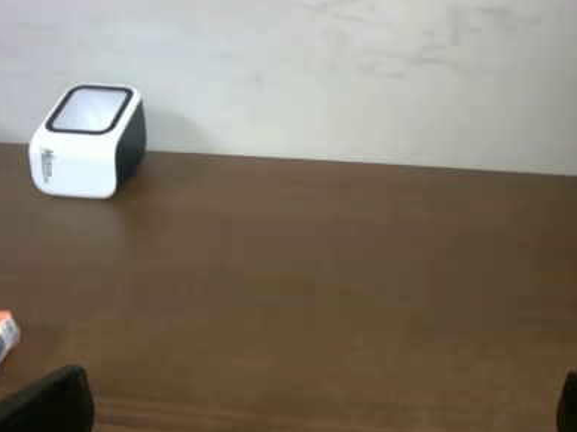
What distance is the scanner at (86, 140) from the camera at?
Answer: approx. 19.9 in
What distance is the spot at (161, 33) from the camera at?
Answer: approx. 22.7 in
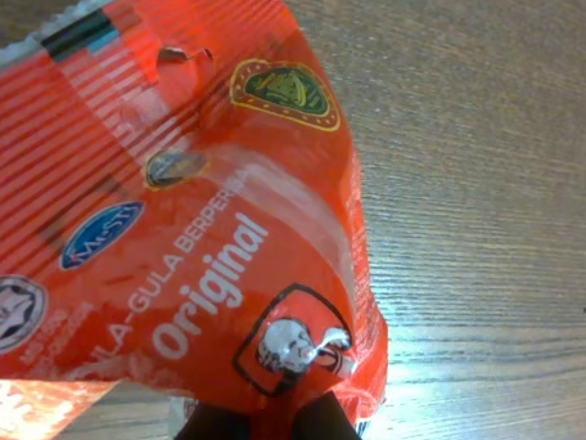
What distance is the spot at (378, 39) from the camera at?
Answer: approx. 5.5 in
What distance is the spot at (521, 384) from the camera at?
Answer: approx. 8.5 in
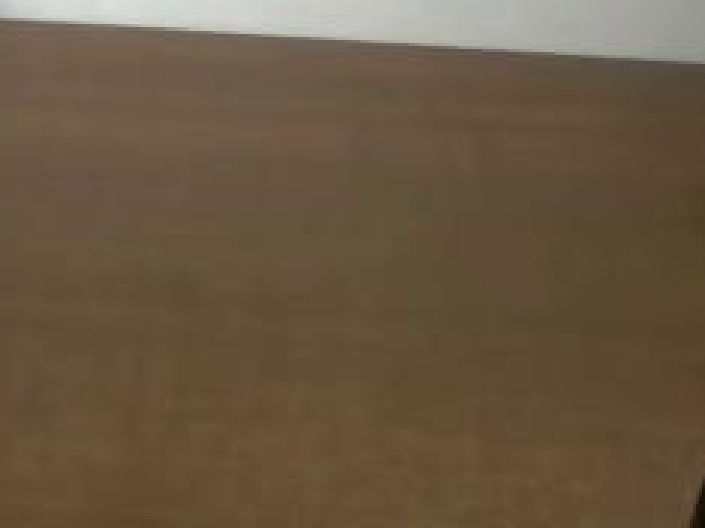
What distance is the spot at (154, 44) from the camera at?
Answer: approx. 23.3 in
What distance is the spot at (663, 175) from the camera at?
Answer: approx. 21.0 in
